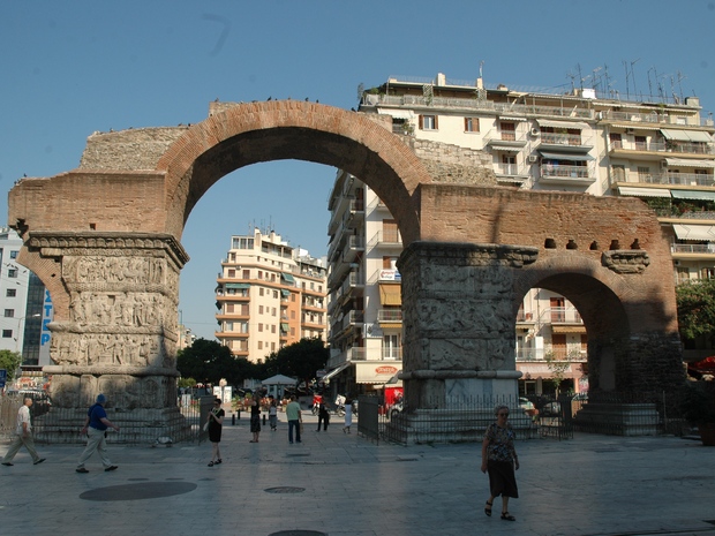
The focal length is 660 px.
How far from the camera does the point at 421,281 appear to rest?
16229mm

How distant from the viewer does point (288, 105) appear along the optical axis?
55.1 feet

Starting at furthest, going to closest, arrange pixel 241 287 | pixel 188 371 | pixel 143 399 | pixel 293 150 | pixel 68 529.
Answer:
pixel 241 287, pixel 188 371, pixel 293 150, pixel 143 399, pixel 68 529

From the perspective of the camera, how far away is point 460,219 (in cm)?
1674

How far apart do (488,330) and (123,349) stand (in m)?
8.68

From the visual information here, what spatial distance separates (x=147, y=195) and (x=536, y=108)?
109 feet

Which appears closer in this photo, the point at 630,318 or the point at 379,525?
the point at 379,525

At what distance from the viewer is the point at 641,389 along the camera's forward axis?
57.5ft

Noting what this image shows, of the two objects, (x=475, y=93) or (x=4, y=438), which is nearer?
(x=4, y=438)

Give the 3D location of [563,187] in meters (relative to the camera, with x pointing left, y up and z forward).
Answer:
(-13.27, 5.20, 42.58)

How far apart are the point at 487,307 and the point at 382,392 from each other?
2125cm

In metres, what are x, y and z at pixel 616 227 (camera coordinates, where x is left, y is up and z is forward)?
(-7.07, 1.10, 18.02)

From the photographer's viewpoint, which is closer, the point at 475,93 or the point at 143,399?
the point at 143,399

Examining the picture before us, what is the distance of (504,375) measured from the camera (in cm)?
1610

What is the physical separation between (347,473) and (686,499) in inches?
205

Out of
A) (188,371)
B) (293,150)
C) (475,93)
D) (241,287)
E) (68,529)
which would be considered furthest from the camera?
(241,287)

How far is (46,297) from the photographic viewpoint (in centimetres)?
6192

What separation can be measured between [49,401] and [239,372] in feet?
145

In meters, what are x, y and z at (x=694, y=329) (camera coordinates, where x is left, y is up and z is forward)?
(-17.46, -3.16, 34.16)

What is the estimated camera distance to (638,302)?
17801 millimetres

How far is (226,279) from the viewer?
75491 millimetres

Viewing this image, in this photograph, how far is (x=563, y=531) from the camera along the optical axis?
6.63 metres

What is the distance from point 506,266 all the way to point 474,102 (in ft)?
90.3
